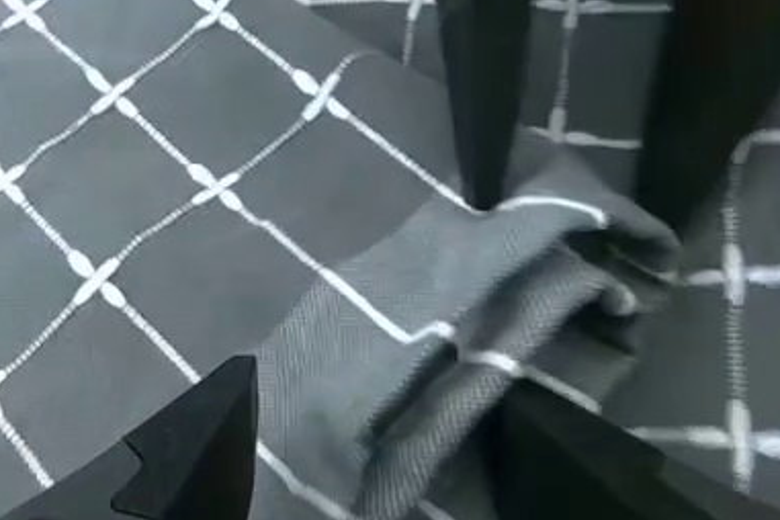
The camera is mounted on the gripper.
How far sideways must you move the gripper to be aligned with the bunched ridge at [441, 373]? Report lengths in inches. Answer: 0.5 inches to the right
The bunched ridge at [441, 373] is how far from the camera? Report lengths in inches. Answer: 4.3 inches
